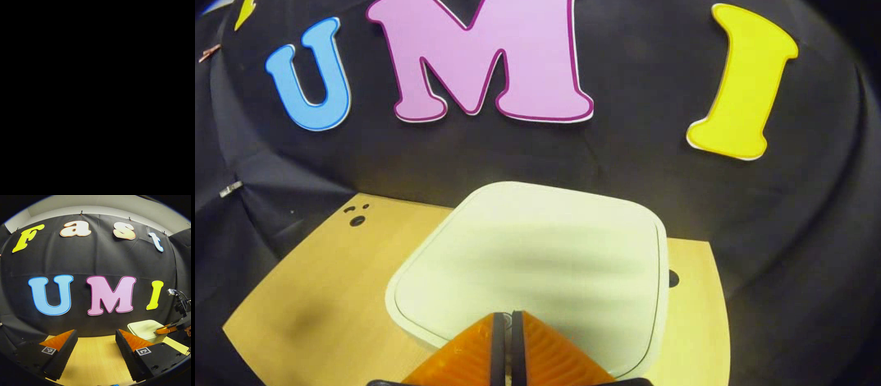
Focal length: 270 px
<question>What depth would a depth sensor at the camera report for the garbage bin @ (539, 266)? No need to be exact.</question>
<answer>8 inches</answer>
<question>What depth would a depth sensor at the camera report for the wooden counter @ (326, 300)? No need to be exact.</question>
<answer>15 inches</answer>
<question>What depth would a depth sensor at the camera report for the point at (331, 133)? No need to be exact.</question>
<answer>20 inches</answer>
